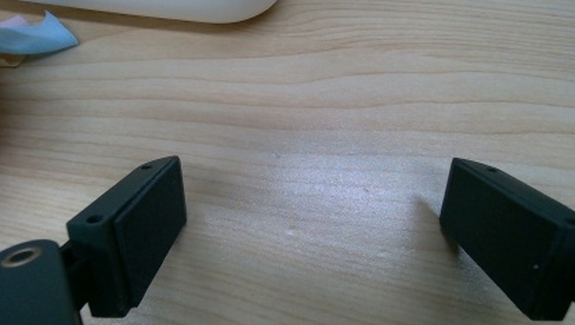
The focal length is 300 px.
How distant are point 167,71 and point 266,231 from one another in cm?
8.2

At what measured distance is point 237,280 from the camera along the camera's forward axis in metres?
0.090

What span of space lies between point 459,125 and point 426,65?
3.1 centimetres

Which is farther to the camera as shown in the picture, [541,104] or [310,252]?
[541,104]

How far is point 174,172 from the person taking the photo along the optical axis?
0.269ft

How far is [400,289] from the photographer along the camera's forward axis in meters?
0.088

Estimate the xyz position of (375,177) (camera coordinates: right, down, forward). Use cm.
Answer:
(3.0, 0.5, 10.4)

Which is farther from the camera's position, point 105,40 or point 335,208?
point 105,40

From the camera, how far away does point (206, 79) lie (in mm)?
125

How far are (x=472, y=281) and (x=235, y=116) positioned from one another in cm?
9.6

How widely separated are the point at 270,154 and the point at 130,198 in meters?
0.053

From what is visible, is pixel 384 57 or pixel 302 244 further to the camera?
pixel 384 57

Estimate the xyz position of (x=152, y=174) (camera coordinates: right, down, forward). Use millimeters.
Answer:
(-34, 3, 75)

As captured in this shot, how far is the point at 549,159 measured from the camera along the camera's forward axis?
0.108 m

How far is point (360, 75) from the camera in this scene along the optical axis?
126 millimetres

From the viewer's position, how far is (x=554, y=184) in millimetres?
103

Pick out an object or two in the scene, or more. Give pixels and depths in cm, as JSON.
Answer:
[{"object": "blue tassel", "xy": [38, 36], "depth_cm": 12.7}]

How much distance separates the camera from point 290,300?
3.42 inches
